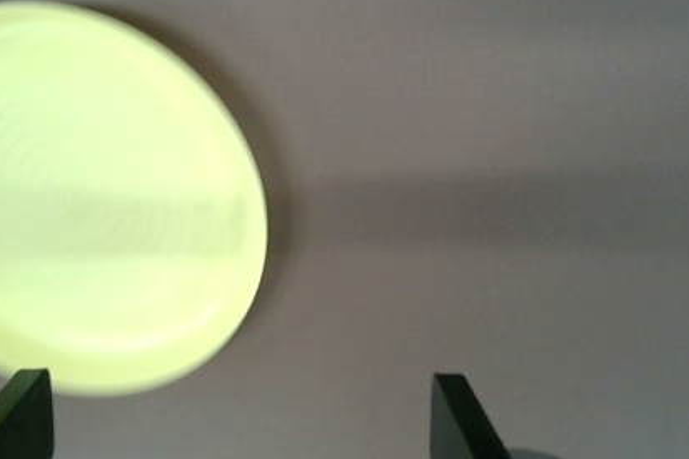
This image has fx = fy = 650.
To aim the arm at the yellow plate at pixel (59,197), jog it 4 in to the left and 1 in up.
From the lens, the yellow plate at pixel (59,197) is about 11 in away.
